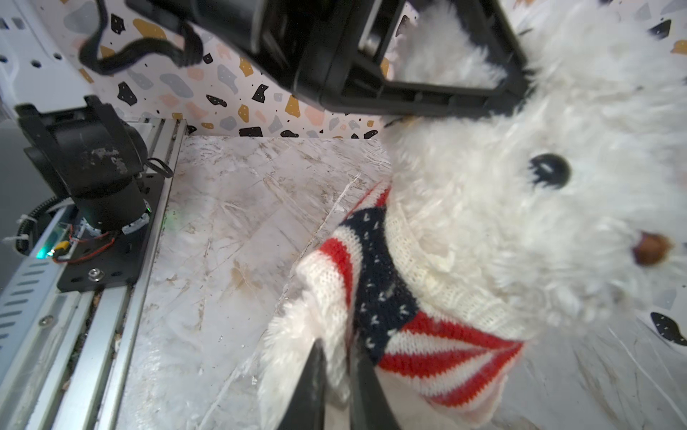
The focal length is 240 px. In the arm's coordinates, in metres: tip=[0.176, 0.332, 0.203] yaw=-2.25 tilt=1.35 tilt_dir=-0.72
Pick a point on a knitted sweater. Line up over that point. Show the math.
Knitted sweater: pixel (452, 360)
Spot straight below the gripper: (335, 350)
Gap right in the image ~ 0.050 m
Gap up in the image ~ 0.000 m
Image right, in the arm's axes = (cos(yaw), sin(yaw)) = (cos(-2.25), sin(-2.25)) = (-0.628, -0.778)
Image up, in the arm's axes = (-sin(yaw), cos(yaw)) = (0.778, -0.628)
Move = gap right * image right + gap up * image up = 0.050 * (-0.628, -0.778) + 0.000 * (0.778, -0.628) = (-0.031, -0.039) m
New position = tip + move = (0.176, 0.332) + (-0.031, -0.039) = (0.145, 0.293) m
Distance to move = sqrt((-0.031)**2 + (-0.039)**2) = 0.050 m
Lined up already (within 0.02 m)? 0.050 >= 0.02, so no
